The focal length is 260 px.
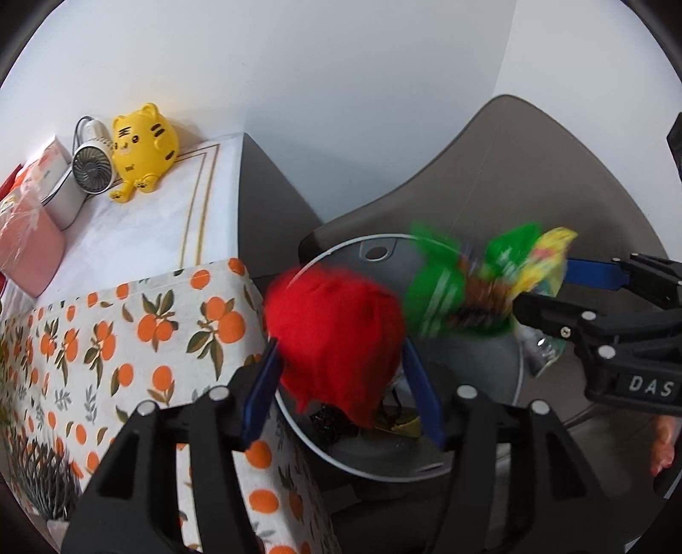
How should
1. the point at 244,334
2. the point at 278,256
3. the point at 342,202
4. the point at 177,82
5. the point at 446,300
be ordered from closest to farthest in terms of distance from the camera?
the point at 446,300 → the point at 244,334 → the point at 177,82 → the point at 342,202 → the point at 278,256

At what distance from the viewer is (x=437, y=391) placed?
7.7 cm

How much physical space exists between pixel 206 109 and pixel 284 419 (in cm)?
44.9

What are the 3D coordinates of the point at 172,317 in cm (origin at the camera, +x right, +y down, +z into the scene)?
(-14.7, 3.5, 19.0)

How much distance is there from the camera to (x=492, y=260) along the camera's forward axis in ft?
0.537

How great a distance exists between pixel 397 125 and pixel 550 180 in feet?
1.047

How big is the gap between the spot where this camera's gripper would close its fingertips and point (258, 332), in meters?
0.101

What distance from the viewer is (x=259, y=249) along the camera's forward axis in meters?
0.636

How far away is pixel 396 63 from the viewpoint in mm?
332

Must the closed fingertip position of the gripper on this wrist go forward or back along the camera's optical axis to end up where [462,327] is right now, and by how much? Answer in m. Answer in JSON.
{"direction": "forward", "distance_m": 0.022}

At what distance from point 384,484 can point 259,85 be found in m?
0.633

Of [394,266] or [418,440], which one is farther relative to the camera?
[418,440]

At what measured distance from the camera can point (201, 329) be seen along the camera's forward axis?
187mm

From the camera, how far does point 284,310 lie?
4.65 inches

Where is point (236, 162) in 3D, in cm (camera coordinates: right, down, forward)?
(-14.7, -16.0, 31.8)

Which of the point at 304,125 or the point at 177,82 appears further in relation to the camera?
the point at 304,125

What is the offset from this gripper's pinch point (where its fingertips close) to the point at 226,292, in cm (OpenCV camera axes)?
(-9.8, -2.2, 7.4)

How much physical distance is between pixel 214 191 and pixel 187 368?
0.214 metres

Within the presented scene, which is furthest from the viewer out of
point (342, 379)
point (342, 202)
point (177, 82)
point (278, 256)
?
point (278, 256)

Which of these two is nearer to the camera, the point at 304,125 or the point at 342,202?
the point at 304,125

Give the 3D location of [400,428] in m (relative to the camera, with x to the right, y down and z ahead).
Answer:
(0.092, 0.239, 0.356)

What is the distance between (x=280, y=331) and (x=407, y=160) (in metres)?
0.522

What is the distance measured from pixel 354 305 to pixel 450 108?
52.2 cm

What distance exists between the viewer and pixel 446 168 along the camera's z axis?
352 millimetres

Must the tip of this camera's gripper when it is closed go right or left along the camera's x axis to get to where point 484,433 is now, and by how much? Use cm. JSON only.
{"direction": "right", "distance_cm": 3.8}

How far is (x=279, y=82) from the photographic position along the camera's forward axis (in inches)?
12.78

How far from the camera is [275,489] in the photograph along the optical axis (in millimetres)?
127
